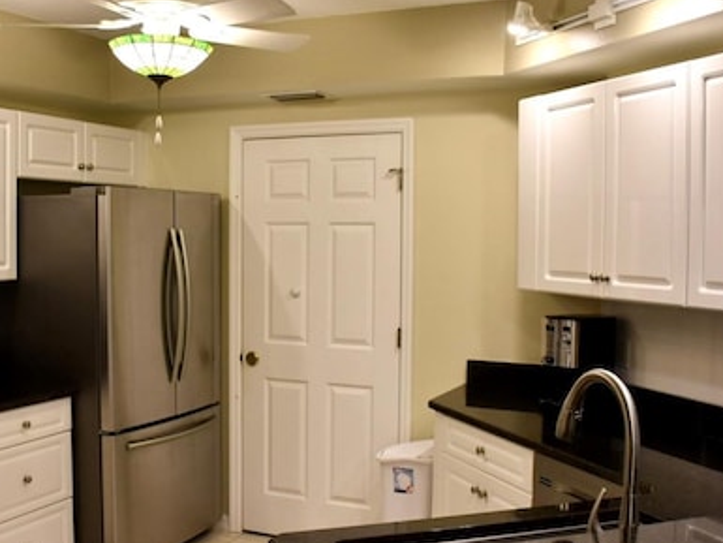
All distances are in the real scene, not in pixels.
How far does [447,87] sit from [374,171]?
1.82ft

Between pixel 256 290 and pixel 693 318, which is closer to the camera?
pixel 693 318

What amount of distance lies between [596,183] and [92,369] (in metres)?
2.31

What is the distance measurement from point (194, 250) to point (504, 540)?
107 inches

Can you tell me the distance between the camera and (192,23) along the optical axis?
2950 mm

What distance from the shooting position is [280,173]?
4345 millimetres

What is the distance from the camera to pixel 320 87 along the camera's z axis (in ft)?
13.2

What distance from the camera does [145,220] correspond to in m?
3.83

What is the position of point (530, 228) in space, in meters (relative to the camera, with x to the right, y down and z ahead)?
(0.71, -0.18, 3.55)

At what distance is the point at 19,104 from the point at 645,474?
3.44 m

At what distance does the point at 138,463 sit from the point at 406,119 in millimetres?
2127

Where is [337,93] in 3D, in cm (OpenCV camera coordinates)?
(-13, -90, 416)

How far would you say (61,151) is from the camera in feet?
13.1

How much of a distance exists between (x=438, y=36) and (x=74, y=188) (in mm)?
1939

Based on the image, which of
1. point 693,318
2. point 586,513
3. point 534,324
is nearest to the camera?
point 586,513

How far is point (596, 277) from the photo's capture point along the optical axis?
3.21 metres

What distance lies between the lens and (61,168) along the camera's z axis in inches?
157

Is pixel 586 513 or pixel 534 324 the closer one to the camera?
pixel 586 513

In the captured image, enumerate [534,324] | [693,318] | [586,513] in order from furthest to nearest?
[534,324] → [693,318] → [586,513]

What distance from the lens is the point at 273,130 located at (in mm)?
4348

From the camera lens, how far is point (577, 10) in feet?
10.8

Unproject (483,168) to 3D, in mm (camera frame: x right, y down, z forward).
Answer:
(584, -498, 4008)

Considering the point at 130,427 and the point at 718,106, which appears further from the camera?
the point at 130,427
